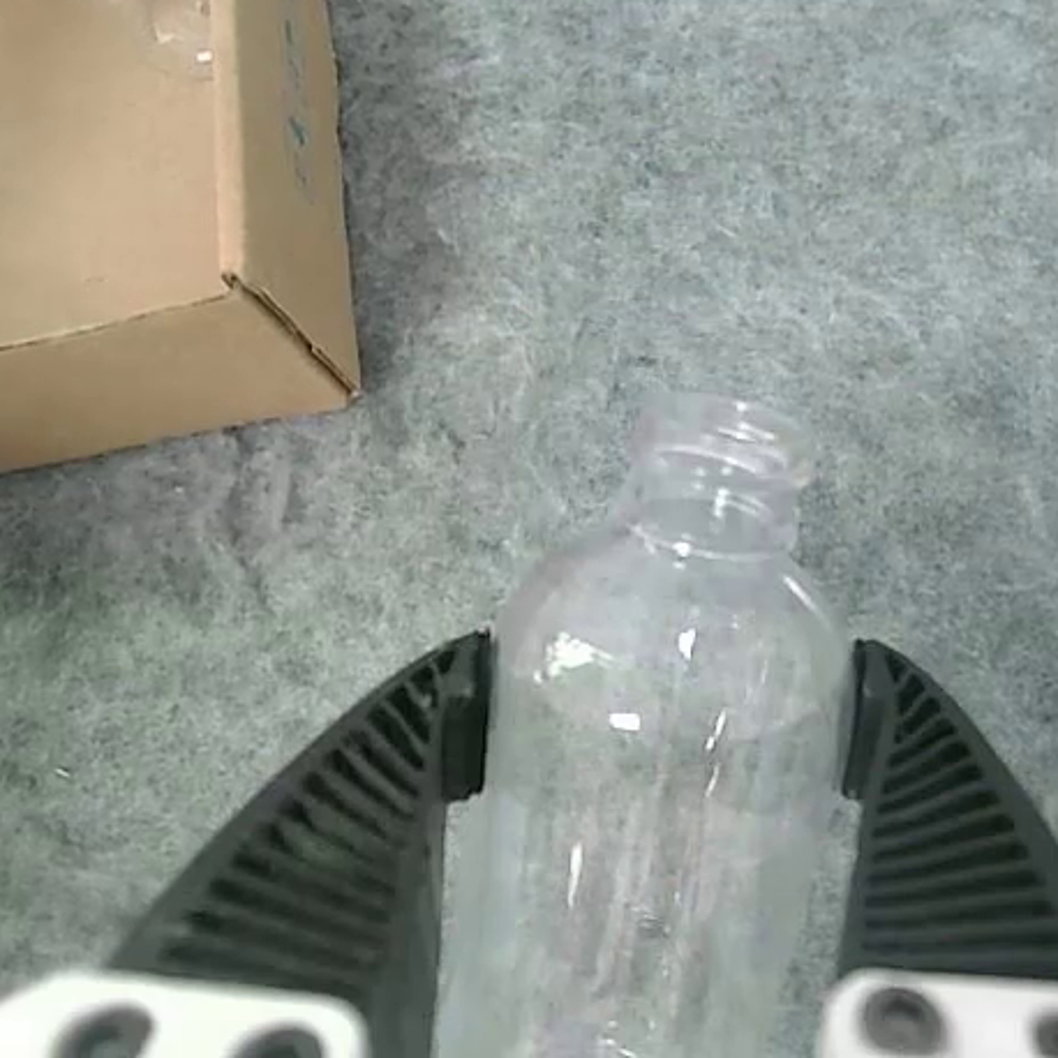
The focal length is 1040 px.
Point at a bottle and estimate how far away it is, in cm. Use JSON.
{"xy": [643, 832], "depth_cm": 13.0}
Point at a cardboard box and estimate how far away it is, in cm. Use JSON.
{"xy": [135, 248], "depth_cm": 25.3}
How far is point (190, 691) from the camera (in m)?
0.222
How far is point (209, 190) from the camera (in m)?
0.257
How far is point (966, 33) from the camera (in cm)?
25.7
